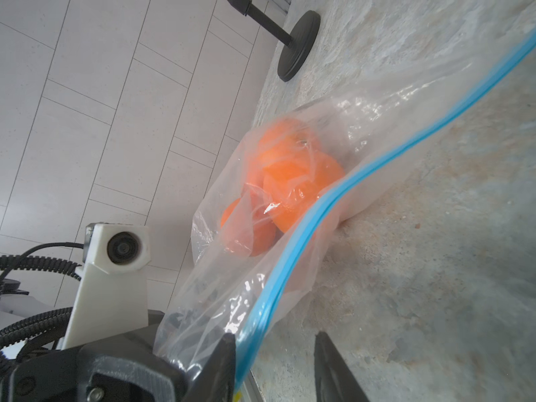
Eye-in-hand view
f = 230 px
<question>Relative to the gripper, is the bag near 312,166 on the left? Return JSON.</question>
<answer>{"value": false}</answer>
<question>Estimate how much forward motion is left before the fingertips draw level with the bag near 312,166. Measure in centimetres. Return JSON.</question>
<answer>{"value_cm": 11.8}</answer>
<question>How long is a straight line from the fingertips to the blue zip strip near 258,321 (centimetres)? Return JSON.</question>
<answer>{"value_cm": 1.4}</answer>
